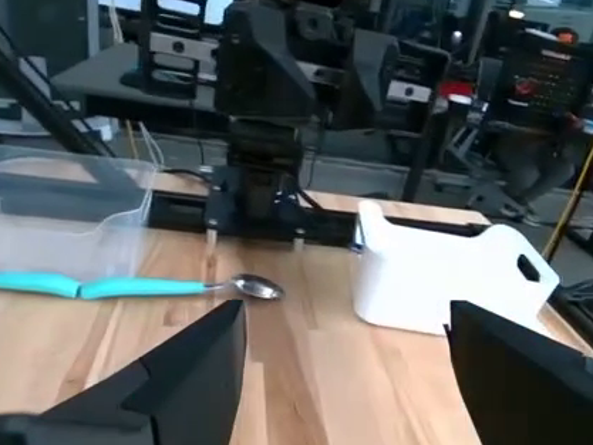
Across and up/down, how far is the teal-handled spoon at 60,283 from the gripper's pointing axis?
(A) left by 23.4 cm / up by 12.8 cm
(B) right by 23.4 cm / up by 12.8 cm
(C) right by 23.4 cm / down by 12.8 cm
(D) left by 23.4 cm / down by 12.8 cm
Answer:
D
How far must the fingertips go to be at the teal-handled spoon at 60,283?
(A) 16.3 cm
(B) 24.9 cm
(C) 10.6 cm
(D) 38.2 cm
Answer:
D
